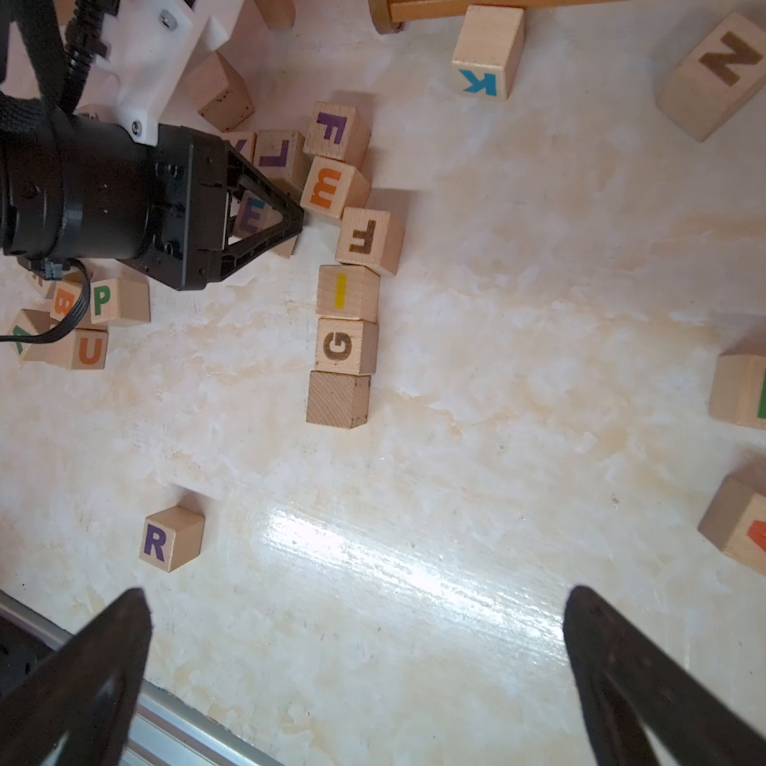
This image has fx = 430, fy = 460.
### Pulling the cube located at (717, 78) toward the side edge of the photo it's closest to: left or right?
Right.

### If the orange-lettered block located at (339, 187) were moved halfway toward the cube located at (717, 78), would it then be left of the cube located at (717, 78) in the camera's view?
Yes.

